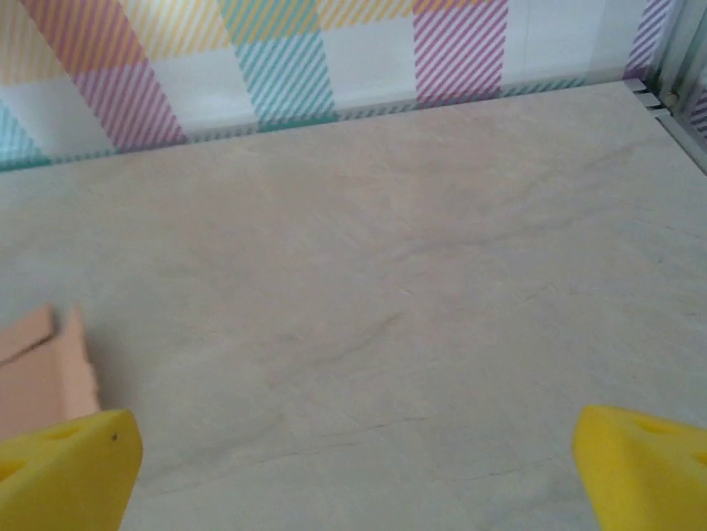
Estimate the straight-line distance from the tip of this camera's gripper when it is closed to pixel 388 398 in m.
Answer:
0.16

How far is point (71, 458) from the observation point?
0.240 ft

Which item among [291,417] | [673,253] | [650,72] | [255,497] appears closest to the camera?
[255,497]

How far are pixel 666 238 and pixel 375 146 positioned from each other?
24.4 centimetres

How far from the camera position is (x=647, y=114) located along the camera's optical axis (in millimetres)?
382

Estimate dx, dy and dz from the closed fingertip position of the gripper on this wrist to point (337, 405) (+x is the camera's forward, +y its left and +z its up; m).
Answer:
(0.159, 0.008, -0.045)

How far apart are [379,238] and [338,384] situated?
12.1cm

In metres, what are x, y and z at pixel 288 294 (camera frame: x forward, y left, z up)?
(0.311, 0.042, -0.020)

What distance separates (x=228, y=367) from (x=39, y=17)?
0.38m

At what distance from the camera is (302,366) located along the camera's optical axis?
0.27 meters

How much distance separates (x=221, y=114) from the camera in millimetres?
471

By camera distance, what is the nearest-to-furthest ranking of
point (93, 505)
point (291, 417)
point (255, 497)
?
point (93, 505) → point (255, 497) → point (291, 417)

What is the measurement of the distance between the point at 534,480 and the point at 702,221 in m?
0.22

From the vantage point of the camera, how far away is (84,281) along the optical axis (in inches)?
13.86

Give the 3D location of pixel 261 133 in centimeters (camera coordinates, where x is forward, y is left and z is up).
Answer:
(45.8, 9.2, 14.1)

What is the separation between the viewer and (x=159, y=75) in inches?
17.28

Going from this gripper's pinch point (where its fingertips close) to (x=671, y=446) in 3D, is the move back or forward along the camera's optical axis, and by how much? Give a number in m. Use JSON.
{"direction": "back", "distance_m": 0.022}

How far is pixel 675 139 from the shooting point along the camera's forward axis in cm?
36.1

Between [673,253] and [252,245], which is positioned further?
[252,245]

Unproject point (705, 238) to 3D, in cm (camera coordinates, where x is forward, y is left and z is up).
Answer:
(28.8, -23.9, 1.9)

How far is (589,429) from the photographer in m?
0.09

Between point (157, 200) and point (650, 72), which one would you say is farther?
point (650, 72)

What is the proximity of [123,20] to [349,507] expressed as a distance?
44.9 cm

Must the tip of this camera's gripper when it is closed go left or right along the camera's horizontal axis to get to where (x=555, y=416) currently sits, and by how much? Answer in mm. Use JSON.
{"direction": "right", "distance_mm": 109}

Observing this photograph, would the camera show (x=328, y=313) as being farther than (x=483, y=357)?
Yes

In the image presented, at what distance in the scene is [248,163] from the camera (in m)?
0.42

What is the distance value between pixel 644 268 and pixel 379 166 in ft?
0.71
